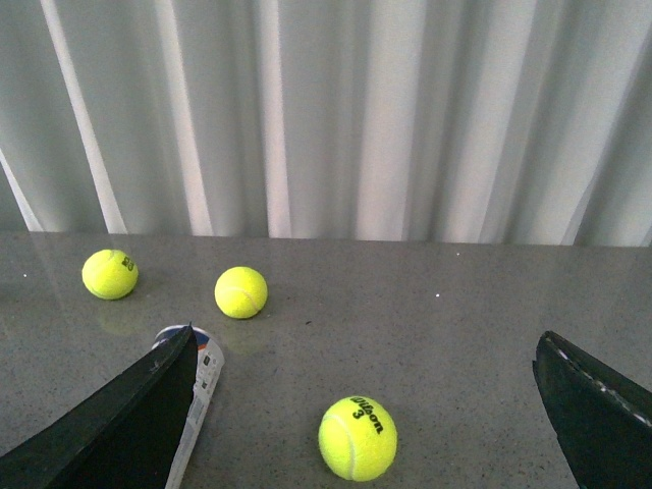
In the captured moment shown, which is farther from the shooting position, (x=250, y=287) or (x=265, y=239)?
(x=265, y=239)

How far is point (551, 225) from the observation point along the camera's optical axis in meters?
0.720

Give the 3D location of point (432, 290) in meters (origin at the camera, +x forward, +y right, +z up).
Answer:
(0.600, 0.157, -0.061)

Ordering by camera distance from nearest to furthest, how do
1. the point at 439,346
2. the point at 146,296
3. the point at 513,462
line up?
the point at 513,462
the point at 439,346
the point at 146,296

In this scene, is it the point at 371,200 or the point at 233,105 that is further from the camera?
the point at 371,200

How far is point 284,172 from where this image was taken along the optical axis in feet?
2.188

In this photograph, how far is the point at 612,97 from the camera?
1.958ft

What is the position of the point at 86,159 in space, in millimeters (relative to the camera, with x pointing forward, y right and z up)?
(667, -398, 149)

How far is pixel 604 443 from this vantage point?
77 millimetres

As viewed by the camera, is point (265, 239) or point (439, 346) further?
point (265, 239)

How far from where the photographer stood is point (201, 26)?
1.840 feet

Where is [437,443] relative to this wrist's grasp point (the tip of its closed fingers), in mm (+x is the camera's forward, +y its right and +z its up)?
(282, 98, -162)

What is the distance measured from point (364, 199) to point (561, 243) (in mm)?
373

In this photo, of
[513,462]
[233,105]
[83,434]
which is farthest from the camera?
[233,105]

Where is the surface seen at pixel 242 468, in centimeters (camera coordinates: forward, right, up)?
(35.8, -7.4, -19.5)

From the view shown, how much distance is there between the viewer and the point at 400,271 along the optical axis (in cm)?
64.4

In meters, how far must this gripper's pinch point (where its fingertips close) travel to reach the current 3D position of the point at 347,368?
0.381

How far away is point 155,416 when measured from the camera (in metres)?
0.081

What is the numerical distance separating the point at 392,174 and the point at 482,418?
1.301 feet

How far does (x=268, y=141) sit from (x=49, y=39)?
13.22 inches

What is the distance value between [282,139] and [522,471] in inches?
20.63

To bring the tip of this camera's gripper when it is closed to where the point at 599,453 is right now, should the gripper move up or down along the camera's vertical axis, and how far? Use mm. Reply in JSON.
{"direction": "down", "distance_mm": 18}

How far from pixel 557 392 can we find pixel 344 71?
595 millimetres

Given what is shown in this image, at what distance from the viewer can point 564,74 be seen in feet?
2.001

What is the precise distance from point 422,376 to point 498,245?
14.48 inches

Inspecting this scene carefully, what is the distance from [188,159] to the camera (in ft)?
2.146

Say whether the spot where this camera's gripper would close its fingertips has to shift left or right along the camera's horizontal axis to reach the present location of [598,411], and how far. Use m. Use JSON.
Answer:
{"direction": "right", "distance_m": 0.045}
